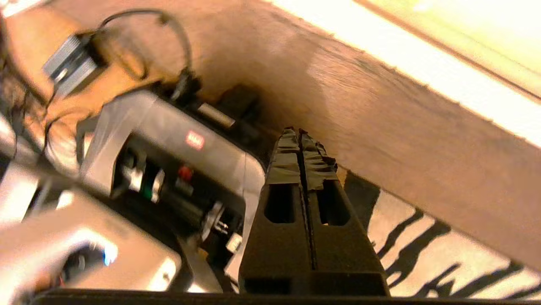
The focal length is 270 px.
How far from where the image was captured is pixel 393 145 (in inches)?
24.36

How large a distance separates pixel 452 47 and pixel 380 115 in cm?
17.7

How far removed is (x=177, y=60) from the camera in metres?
0.684

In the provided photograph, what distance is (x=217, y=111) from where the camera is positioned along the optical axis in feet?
1.712

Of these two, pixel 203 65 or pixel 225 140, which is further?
pixel 203 65

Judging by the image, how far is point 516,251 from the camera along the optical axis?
0.638 meters

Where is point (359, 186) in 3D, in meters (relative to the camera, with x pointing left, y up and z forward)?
(-0.222, -0.082, 0.695)

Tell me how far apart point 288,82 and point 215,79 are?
191mm

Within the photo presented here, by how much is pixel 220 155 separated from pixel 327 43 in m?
0.320

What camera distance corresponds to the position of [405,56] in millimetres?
527

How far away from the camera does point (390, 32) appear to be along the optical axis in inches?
20.35

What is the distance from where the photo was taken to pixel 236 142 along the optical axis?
0.467m

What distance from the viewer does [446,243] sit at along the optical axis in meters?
0.692

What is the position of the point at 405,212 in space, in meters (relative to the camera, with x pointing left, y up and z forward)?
(-0.337, -0.150, 0.688)

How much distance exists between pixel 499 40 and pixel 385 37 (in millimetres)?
189

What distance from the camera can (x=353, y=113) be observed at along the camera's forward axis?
2.010 feet

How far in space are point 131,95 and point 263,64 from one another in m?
0.290

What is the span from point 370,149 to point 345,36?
0.260 meters

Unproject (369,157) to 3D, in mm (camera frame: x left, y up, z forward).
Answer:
(-232, -8, 652)

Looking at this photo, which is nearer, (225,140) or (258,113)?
(225,140)
